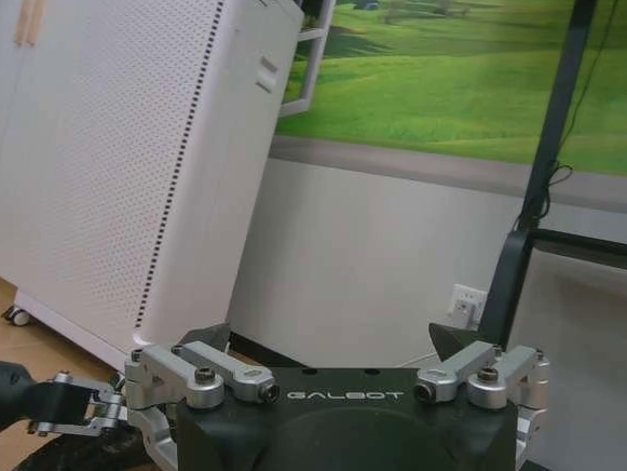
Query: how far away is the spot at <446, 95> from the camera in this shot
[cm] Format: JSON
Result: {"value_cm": 121.2}
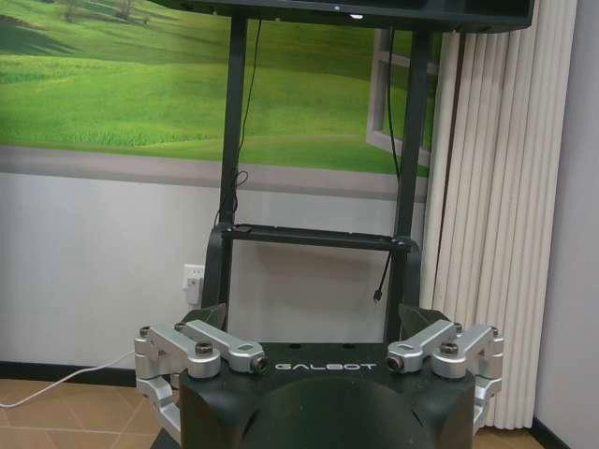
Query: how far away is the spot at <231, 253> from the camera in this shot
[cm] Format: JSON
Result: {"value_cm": 112.3}
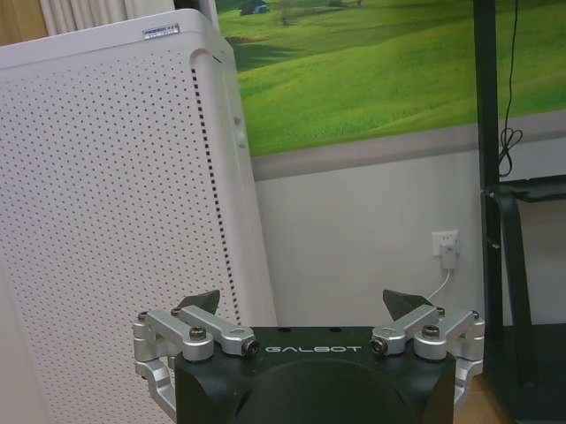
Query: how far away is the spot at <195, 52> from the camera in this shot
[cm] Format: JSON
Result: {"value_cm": 64.2}
